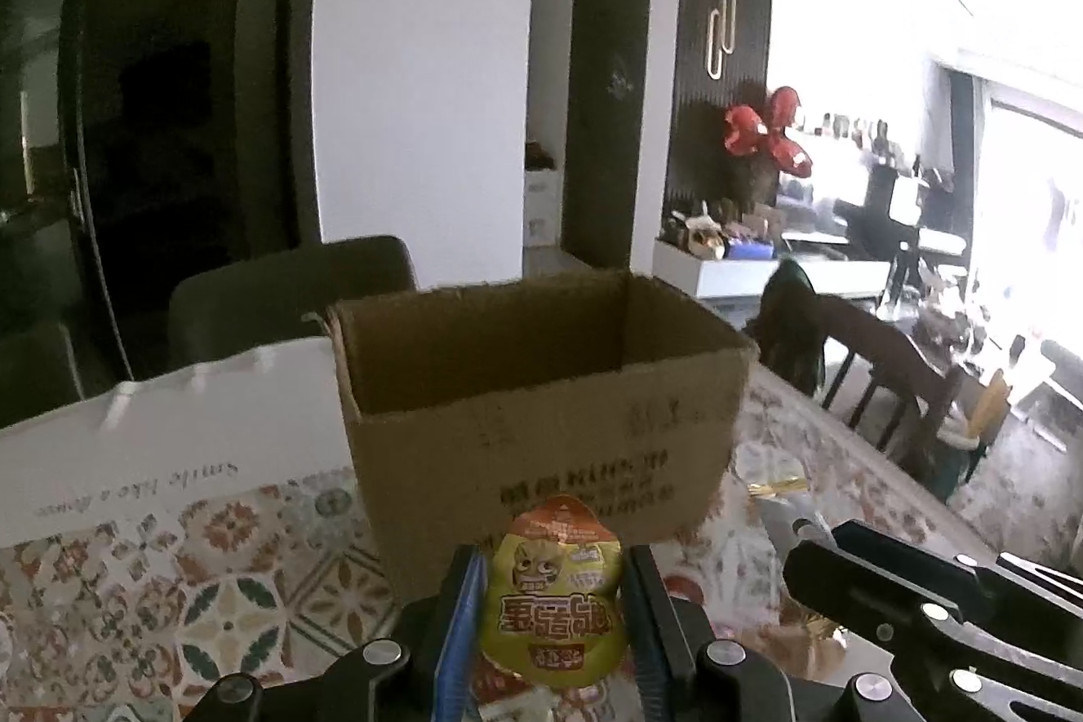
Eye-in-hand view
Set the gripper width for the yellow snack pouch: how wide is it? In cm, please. The yellow snack pouch: about 3.0 centimeters.
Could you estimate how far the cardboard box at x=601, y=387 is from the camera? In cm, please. It's roughly 24.0 centimeters from the lens.
